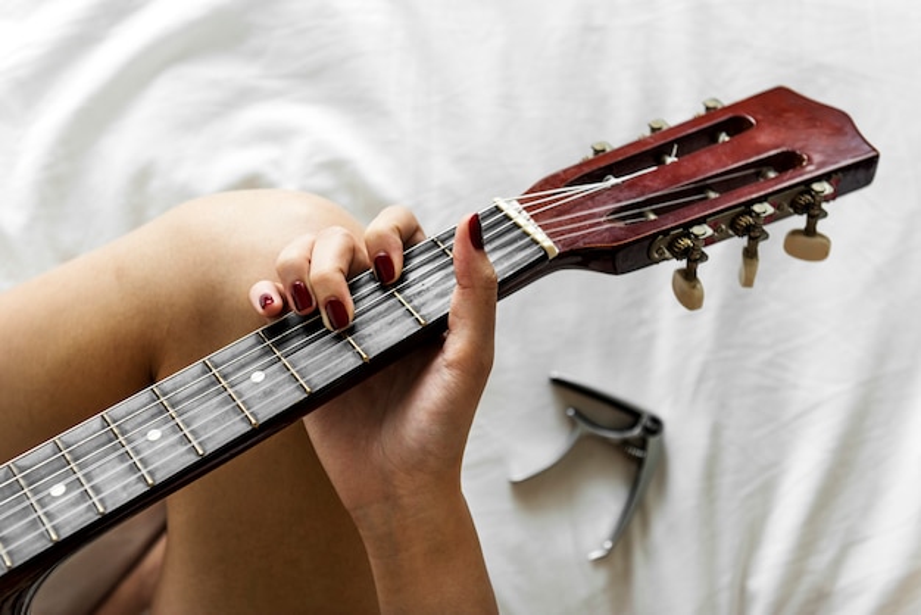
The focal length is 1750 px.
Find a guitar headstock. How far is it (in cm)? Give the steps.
Pixel: (703, 189)
Edge pixels: (542, 230), (871, 147)
Apparent span = √((871 - 542)² + (230 - 147)²) = 339 px
Physical span ≈ 15.0 cm
Depth = focal length × physical span / apparent span = 1750 × 15.0 / 339 = 77.4 cm
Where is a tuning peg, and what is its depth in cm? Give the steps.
Pixel: (754, 239)
Edge pixels: (745, 287), (755, 203)
Apparent span = √((755 - 745)² + (287 - 203)²) = 85 px
Physical span ≈ 3.7 cm
Depth = focal length × physical span / apparent span = 1750 × 3.7 / 85 = 76.2 cm
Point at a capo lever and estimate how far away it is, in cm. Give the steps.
Pixel: (624, 439)
Edge pixels: (598, 390), (626, 528)
Apparent span = √((626 - 598)² + (528 - 390)²) = 141 px
Physical span ≈ 7.3 cm
Depth = focal length × physical span / apparent span = 1750 × 7.3 / 141 = 90.6 cm
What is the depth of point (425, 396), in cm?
74.4
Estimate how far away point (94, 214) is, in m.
0.95
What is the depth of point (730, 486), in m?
0.89
